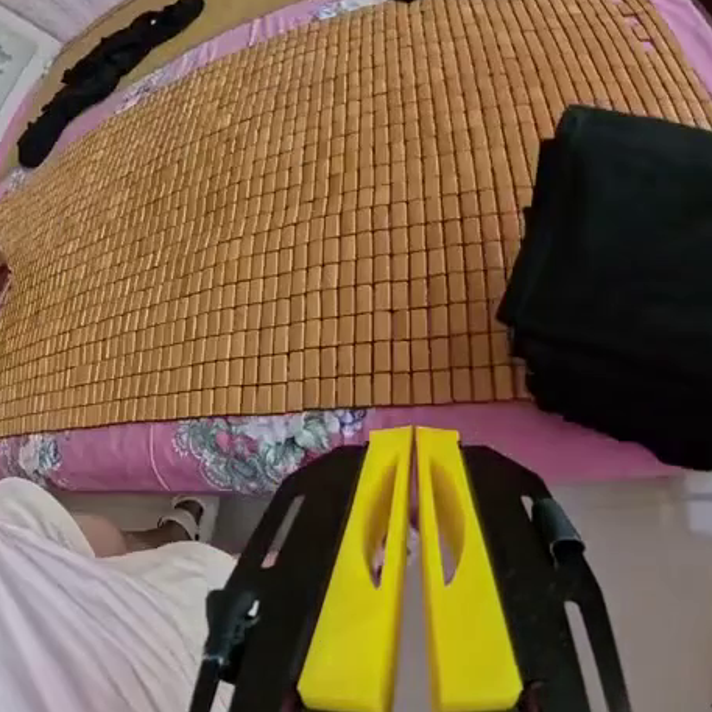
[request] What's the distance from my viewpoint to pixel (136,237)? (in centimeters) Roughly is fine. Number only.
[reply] 85
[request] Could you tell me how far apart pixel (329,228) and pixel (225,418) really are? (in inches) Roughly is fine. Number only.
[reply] 13
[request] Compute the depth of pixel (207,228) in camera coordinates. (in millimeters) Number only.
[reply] 757
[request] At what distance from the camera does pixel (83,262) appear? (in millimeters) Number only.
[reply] 917
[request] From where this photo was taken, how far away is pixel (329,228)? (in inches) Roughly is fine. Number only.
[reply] 25
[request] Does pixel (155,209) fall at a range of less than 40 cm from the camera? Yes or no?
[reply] No
